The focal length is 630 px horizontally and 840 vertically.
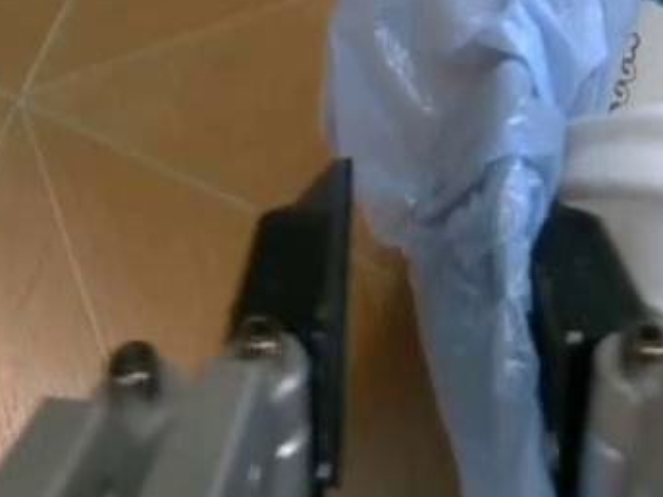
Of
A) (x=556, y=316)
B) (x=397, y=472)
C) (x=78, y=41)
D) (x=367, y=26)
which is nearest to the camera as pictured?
(x=556, y=316)

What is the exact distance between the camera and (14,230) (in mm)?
331

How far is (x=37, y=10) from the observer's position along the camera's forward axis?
373 mm

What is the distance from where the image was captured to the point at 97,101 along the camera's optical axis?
1.192ft

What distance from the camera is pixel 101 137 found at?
0.357m

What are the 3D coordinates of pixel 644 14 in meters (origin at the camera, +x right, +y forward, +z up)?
(0.082, 0.156, 0.046)

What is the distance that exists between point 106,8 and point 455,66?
1.066 feet

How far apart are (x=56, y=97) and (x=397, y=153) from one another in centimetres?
29.0

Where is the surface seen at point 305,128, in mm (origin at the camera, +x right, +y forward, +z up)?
(-15, 389, 56)

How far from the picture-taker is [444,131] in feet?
0.389

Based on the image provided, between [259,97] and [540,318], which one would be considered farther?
[259,97]

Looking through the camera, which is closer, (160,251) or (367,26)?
(367,26)

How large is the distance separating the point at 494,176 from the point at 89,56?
1.055 feet

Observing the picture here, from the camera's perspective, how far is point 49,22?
1.221 ft

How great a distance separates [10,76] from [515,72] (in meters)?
0.330

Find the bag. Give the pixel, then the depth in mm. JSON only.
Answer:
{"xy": [440, 243], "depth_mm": 121}

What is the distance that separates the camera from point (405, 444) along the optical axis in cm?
33.8

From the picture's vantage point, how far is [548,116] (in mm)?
111
